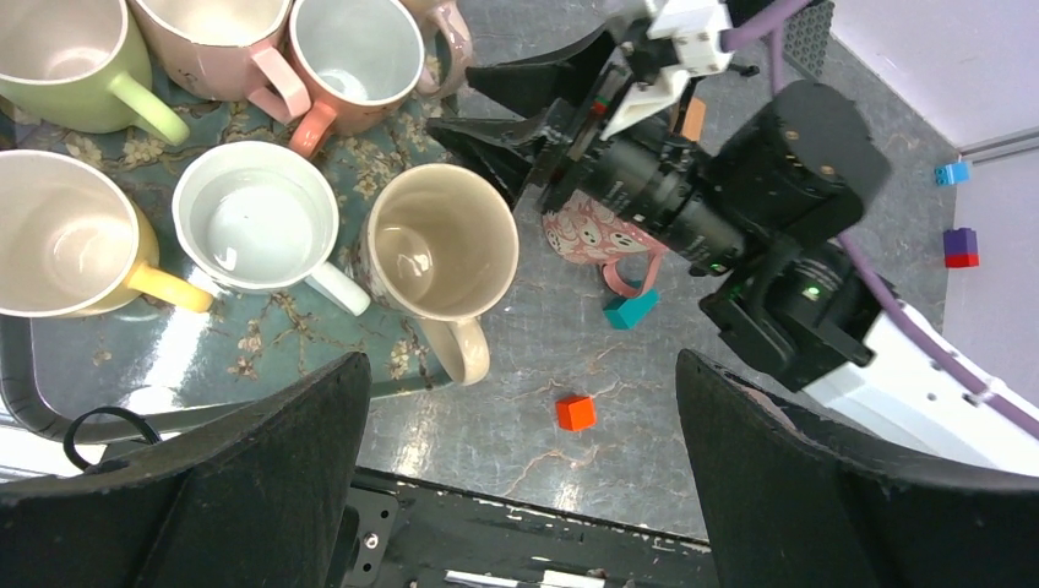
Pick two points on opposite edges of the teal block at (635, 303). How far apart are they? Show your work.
Actual size ≈ 5.6 cm
Edges: (610, 323), (654, 290)
Size in pixels = √((654 - 610)² + (323 - 290)²) = 55 px
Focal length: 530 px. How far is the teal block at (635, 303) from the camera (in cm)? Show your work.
Distance = focal length · actual size / size in pixels = 530 · 5.6 / 55 = 54.0 cm
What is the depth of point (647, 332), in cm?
55.4
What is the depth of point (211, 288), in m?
0.371
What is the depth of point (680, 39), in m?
0.206
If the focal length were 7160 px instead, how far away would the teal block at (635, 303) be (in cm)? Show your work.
Distance = focal length · actual size / size in pixels = 7160 · 5.6 / 55 = 729.0 cm
